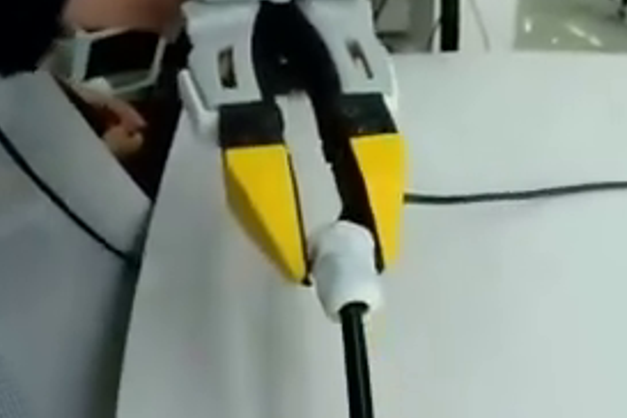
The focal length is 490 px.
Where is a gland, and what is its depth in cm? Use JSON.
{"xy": [343, 269], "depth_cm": 14.6}
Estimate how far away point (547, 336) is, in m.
0.261
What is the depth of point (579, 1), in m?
4.000
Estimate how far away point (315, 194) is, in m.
0.384
